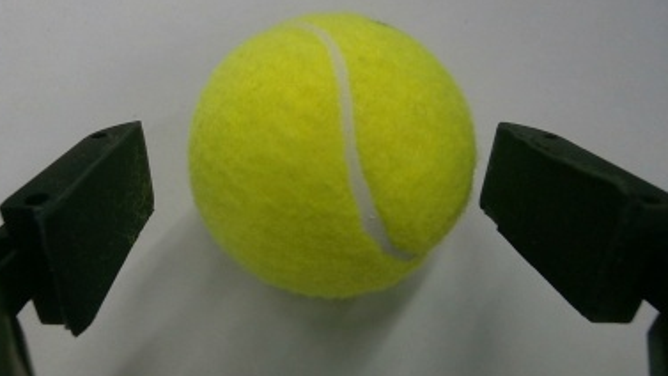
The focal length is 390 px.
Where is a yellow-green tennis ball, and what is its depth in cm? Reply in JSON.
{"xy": [332, 146], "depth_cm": 6.4}
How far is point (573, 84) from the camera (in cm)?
15.2
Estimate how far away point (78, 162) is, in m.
0.07
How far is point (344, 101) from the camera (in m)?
0.07
